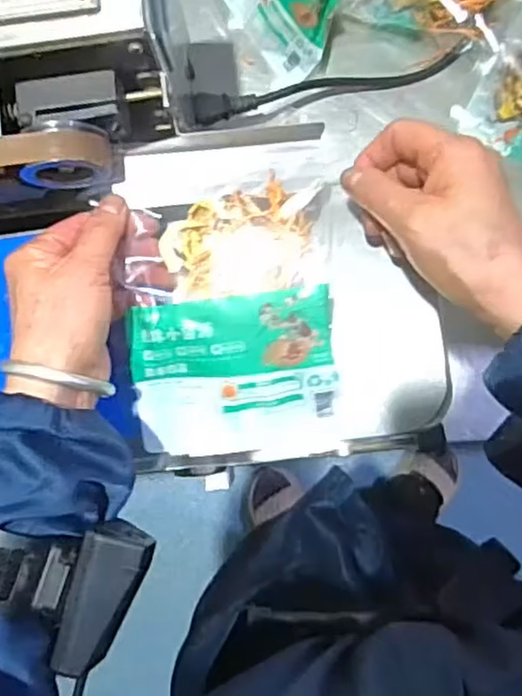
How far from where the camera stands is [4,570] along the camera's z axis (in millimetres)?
303

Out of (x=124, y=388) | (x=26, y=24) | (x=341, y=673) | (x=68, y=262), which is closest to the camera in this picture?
(x=341, y=673)

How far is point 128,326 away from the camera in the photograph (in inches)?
14.96

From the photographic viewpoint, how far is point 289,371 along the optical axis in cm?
37.3

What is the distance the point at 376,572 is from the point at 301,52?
1.364 ft

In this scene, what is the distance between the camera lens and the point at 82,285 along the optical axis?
338 millimetres

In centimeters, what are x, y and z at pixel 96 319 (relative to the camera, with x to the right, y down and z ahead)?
(-8.3, -1.4, 33.5)

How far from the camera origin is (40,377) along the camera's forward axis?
1.053 ft

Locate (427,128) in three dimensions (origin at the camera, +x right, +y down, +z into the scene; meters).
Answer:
(0.085, -0.112, 0.338)

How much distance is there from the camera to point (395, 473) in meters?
1.26

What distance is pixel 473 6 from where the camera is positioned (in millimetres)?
531

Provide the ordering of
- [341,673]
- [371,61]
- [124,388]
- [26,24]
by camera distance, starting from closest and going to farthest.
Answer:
1. [341,673]
2. [26,24]
3. [124,388]
4. [371,61]

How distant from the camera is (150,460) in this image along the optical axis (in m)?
0.43

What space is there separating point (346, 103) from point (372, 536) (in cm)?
36.3

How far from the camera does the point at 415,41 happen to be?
0.57m

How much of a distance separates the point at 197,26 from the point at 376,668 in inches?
20.48

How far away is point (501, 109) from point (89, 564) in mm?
474

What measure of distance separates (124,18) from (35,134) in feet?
0.25

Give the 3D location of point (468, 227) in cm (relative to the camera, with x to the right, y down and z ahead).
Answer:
(9.7, -5.7, 31.5)

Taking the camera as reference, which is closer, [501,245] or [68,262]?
[501,245]

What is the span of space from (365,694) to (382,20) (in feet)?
1.69

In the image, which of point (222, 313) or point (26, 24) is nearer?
point (26, 24)
